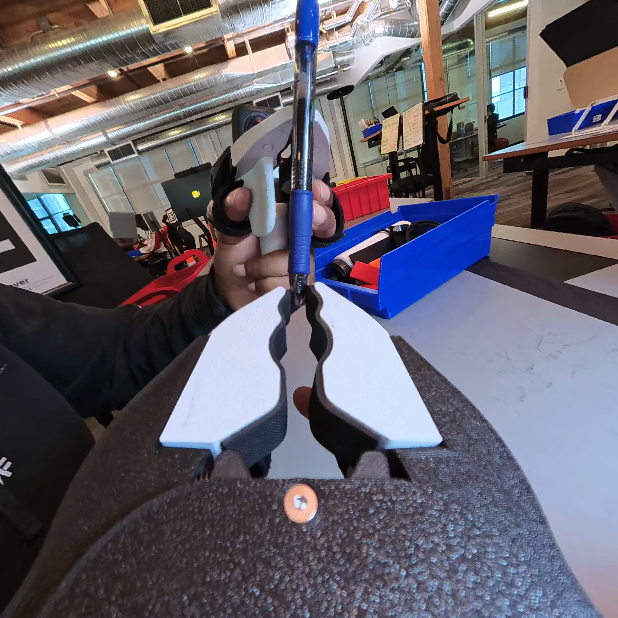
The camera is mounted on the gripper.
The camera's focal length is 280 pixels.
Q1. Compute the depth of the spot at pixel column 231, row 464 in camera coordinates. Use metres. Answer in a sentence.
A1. The spot at pixel column 231, row 464 appears at a camera distance of 0.06 m.

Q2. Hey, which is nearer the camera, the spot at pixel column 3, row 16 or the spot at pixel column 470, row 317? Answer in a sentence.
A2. The nearer to the camera, of the spot at pixel column 3, row 16 and the spot at pixel column 470, row 317, is the spot at pixel column 470, row 317.

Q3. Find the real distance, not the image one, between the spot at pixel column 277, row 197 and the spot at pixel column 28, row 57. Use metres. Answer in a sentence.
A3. A straight line from the spot at pixel column 277, row 197 to the spot at pixel column 28, row 57 would be 4.22 m long.

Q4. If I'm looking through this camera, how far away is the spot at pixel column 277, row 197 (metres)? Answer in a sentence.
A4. In this image, the depth of the spot at pixel column 277, row 197 is roughly 0.23 m.

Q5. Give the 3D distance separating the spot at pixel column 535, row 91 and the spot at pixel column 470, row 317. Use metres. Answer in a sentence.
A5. The distance separating the spot at pixel column 535, row 91 and the spot at pixel column 470, row 317 is roughly 5.40 m.

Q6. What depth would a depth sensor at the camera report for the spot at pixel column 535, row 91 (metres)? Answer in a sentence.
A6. The spot at pixel column 535, row 91 appears at a camera distance of 3.87 m.

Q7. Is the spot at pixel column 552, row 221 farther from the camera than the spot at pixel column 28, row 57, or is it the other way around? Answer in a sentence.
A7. Of the spot at pixel column 552, row 221 and the spot at pixel column 28, row 57, the one with the larger depth is the spot at pixel column 28, row 57.

